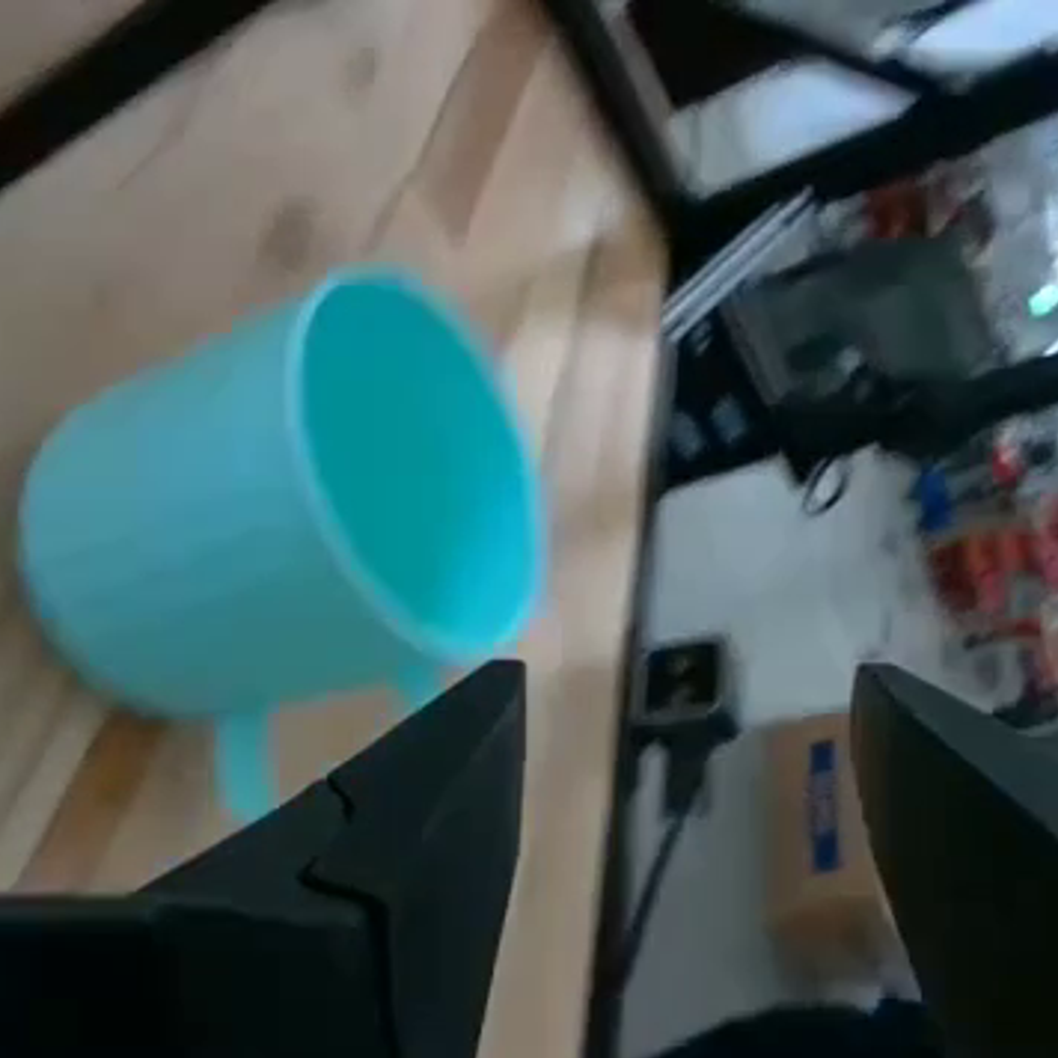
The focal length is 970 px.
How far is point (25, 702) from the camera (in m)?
0.209
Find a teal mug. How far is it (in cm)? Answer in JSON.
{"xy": [286, 539], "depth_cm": 17.4}
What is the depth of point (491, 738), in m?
0.087
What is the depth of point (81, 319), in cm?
24.8
